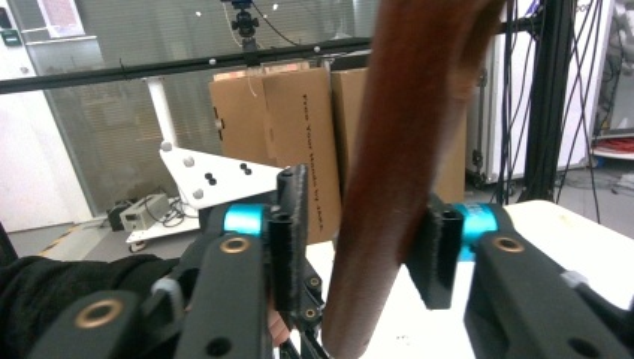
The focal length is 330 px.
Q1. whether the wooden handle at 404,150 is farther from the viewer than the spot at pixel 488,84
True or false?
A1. false

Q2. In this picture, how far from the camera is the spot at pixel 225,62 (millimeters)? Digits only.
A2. 1043

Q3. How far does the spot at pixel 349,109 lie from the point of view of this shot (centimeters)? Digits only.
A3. 173.4

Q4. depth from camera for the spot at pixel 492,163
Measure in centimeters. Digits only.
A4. 202.2

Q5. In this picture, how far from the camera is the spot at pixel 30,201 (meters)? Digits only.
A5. 2.384

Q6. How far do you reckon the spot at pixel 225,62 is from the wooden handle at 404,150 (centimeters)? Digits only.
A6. 108.8

